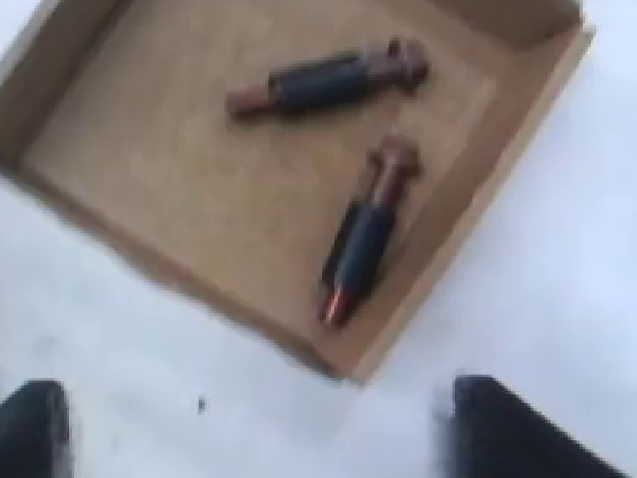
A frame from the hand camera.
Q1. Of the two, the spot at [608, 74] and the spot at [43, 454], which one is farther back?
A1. spot at [608, 74]

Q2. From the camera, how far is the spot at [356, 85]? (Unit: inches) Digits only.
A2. 10.9

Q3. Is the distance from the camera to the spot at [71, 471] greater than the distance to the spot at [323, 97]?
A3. No.

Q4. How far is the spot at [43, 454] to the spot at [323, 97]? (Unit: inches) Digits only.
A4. 8.0

